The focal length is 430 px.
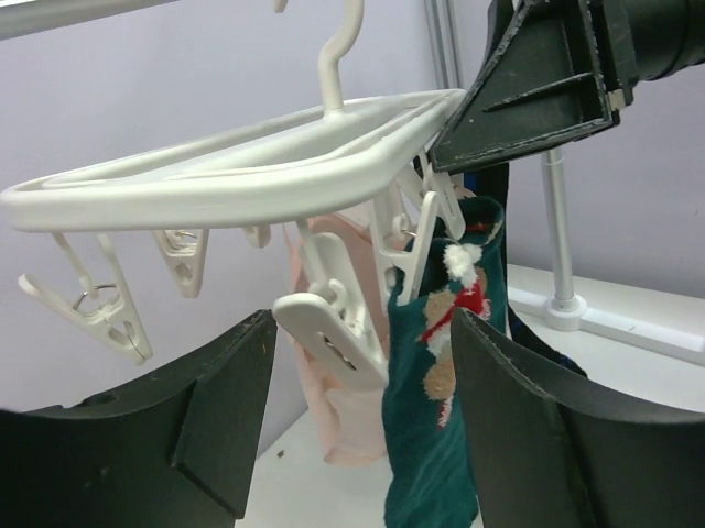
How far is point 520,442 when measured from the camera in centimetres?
8.3

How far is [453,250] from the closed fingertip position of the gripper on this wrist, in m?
0.088

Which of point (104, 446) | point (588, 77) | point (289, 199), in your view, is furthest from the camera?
point (588, 77)

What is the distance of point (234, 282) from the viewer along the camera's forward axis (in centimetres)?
50.3

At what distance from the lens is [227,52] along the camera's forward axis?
446 mm

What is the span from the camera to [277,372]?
57.4cm

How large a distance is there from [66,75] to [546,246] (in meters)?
0.718

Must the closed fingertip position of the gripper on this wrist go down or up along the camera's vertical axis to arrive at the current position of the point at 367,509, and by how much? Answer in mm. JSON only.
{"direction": "down", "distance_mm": 248}

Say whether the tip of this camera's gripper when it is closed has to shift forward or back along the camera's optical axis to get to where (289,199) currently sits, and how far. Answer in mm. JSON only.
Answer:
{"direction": "back", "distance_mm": 38}

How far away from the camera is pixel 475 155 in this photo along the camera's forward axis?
8.35 inches

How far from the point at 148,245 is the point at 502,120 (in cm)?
35.3

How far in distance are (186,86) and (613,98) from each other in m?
0.377

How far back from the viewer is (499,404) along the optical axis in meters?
0.096

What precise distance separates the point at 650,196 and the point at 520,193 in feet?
0.634

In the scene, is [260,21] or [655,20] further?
[260,21]

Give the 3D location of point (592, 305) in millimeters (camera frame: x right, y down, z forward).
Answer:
(353, 61, 645)

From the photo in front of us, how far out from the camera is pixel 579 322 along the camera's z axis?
2.004 ft

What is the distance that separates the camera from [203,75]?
0.431 metres

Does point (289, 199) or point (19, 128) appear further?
point (19, 128)

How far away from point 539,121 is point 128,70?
1.172 ft

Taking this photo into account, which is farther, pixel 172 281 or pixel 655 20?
pixel 172 281

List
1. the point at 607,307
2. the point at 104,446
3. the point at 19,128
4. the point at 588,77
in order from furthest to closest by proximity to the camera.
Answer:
the point at 607,307 → the point at 19,128 → the point at 588,77 → the point at 104,446

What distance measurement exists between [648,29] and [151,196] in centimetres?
23.8

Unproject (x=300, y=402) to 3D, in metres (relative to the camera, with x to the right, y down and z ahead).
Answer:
(-0.082, 0.195, 0.610)

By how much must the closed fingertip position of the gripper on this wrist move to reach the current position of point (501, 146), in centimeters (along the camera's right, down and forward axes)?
(6.9, -7.7, 6.1)

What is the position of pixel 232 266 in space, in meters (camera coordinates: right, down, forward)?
(-0.145, 0.002, 0.498)

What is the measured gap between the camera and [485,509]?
0.107 meters
